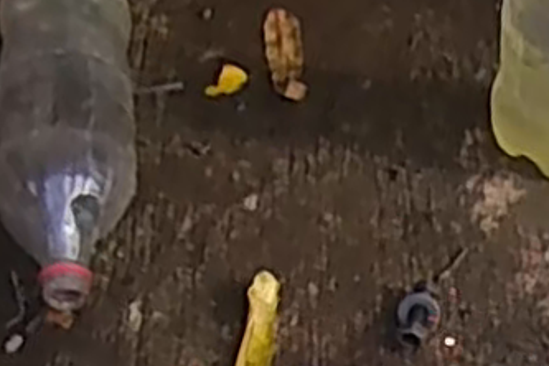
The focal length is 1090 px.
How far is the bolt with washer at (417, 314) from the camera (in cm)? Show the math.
Edges: (418, 282), (417, 347)
Physical size ≈ 4.2 cm
Apparent size = √((418 - 417)² + (347 - 282)²) = 65 px
Depth = focal length · physical size / apparent size = 1090 · 4.2 / 65 = 70.4 cm
